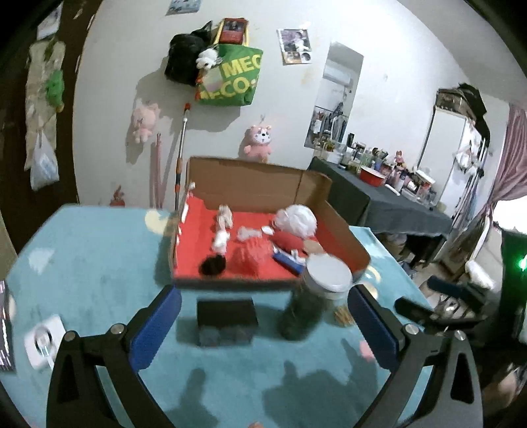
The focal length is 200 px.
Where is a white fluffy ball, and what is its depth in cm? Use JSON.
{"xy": [296, 221], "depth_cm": 44.7}
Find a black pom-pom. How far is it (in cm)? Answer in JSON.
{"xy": [213, 265], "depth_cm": 30.7}
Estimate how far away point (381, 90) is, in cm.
111.2
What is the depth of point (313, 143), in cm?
131.4
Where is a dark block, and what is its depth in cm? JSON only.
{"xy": [226, 313], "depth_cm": 20.6}
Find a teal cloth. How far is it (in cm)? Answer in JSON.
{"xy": [92, 263], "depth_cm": 26.6}
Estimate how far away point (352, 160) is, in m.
1.208
